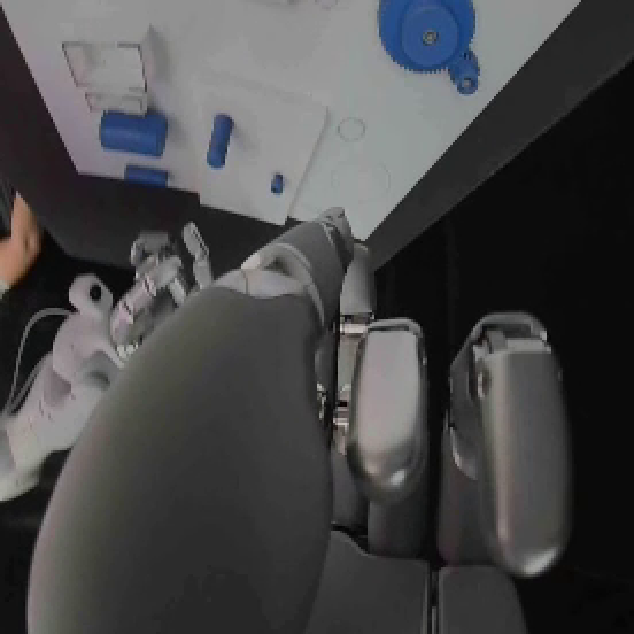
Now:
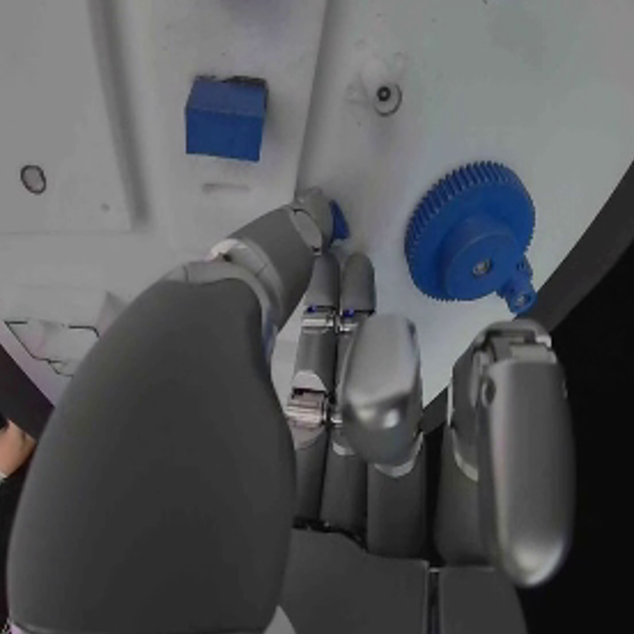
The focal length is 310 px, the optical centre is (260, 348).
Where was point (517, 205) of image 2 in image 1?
[461, 3]
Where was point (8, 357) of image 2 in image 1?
[41, 106]
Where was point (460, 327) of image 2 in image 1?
[426, 110]
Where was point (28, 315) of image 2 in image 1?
[83, 39]
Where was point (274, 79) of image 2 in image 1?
out of view
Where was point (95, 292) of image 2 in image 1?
[141, 23]
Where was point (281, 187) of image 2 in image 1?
out of view
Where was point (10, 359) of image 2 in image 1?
[43, 108]
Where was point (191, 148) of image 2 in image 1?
out of view
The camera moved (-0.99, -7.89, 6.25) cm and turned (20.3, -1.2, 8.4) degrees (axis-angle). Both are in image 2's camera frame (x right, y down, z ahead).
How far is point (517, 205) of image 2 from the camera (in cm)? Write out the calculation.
In image 1: (461, 3)
Lens distortion: too large to triangulate
Depth by eye ≈ 9.3 cm
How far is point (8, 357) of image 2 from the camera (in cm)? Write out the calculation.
In image 1: (41, 106)
Lens distortion: too large to triangulate
Depth by eye ≈ 23.1 cm
